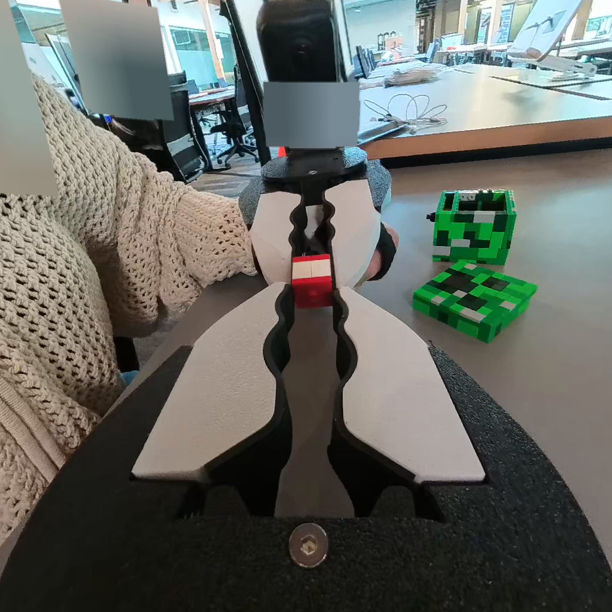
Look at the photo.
Depth estimate for the green pixel-patterned lego box located at 474,229, please. [centimeters]
That's 29.9 centimetres.

From this vantage point, how far off is point 343,54 (centimeters)?
About 116.8 centimetres.

How far away does point 515,167 sit from the point where this was shot (centimeters)?
That's 52.7 centimetres.

Compute the depth of point 461,463 in camera coordinates. [centimeters]
Close to 6.3 centimetres.

Between point 333,440 and point 268,276, how much farther out is the latter (centimeters)?
7.9 centimetres farther.

Along the viewing direction, how far away is point 470,382 (centimeters)?
Close to 8.2 centimetres.

What distance separates point 98,602 from the camera (centimeters)?
Close to 4.3 centimetres.

